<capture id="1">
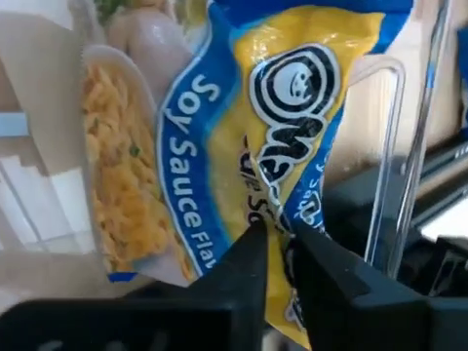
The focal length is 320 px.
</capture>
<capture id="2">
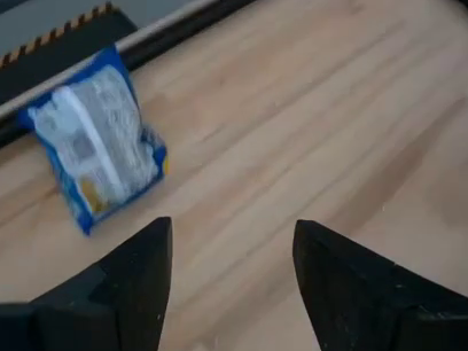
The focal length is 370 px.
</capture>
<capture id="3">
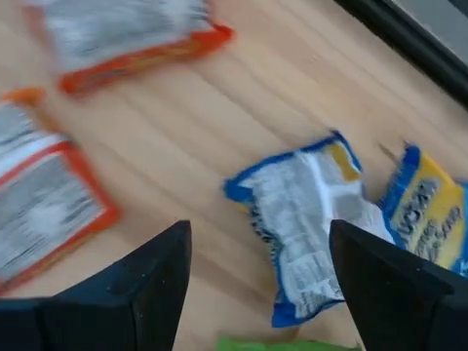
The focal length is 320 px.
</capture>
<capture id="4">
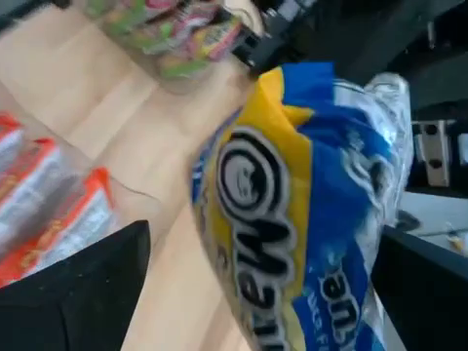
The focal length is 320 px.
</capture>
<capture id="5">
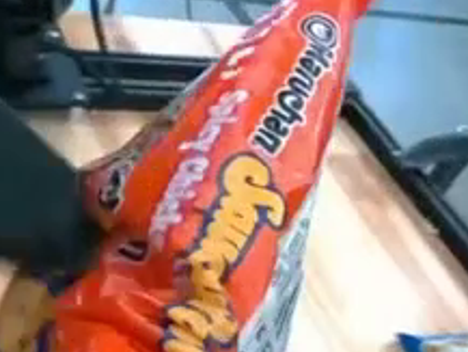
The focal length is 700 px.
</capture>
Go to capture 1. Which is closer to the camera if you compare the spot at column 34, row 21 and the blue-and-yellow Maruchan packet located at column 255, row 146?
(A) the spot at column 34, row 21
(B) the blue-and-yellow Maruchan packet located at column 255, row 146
(B) the blue-and-yellow Maruchan packet located at column 255, row 146
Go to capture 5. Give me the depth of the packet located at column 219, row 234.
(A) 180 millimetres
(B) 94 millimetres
(B) 94 millimetres
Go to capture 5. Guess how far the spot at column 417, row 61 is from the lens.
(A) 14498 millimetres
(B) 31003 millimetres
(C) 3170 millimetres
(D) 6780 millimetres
(C) 3170 millimetres
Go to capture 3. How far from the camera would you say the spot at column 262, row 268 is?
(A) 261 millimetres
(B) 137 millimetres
(A) 261 millimetres
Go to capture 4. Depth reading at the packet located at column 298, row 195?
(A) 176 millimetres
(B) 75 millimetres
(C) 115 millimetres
(B) 75 millimetres
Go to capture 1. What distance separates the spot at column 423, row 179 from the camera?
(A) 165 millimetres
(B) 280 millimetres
(B) 280 millimetres
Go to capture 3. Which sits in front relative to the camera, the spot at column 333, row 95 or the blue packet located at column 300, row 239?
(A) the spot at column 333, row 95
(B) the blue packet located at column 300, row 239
(B) the blue packet located at column 300, row 239
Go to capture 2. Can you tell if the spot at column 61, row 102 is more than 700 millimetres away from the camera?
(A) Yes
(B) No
(B) No
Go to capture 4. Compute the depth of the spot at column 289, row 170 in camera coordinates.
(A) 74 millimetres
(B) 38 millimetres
(A) 74 millimetres
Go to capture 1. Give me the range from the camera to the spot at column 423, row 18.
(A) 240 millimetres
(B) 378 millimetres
(A) 240 millimetres
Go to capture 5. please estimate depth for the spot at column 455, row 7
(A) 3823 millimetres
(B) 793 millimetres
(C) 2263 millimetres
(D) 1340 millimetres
(A) 3823 millimetres
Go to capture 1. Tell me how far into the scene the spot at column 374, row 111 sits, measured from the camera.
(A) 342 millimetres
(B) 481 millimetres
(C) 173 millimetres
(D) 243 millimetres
(D) 243 millimetres
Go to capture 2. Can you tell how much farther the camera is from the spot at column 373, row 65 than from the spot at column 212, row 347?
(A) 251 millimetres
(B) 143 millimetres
(B) 143 millimetres
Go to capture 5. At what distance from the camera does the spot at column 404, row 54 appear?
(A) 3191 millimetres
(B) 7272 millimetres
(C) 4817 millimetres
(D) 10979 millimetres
(A) 3191 millimetres
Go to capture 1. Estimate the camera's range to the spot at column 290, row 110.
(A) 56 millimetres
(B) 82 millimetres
(B) 82 millimetres
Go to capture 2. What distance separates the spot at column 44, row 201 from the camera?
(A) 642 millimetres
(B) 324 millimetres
(B) 324 millimetres
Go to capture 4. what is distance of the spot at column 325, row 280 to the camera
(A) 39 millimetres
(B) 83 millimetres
(B) 83 millimetres
